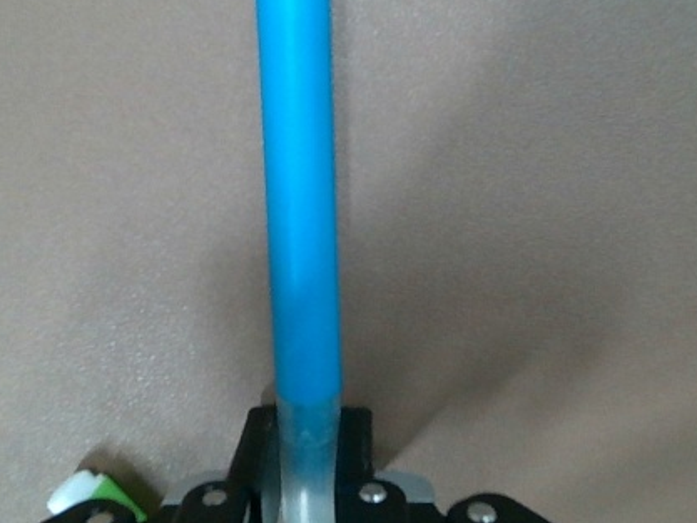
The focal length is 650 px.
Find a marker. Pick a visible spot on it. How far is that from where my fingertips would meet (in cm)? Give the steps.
Where the fingertips would meet: at (308, 443), depth ≈ 16.4 cm
Marker: at (300, 187), depth ≈ 13.0 cm
Ahead = object depth - fingertip depth = 13.0 - 16.4 = -3.4 cm
Right of the fingertips ≈ 0.0 cm
Down from the fingertips ≈ -6.4 cm
Total distance = √(ahead² + right² + down²) = √((-3.4)² + 0.0² + (-6.4)²) = 7.2 cm
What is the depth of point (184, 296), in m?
0.15
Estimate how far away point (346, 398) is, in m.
0.15
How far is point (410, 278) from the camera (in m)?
0.15
